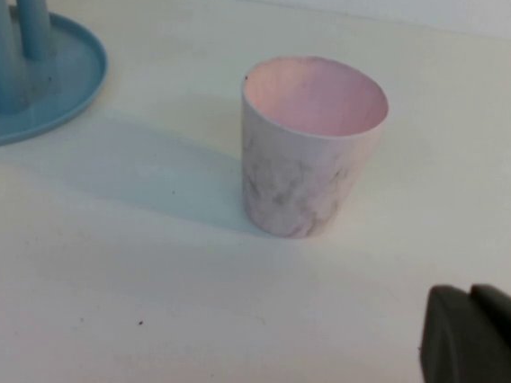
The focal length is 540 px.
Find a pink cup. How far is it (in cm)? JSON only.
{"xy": [315, 113], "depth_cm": 32.7}
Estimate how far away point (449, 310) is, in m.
0.10
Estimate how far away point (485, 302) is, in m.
0.10
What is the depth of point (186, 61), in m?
0.45
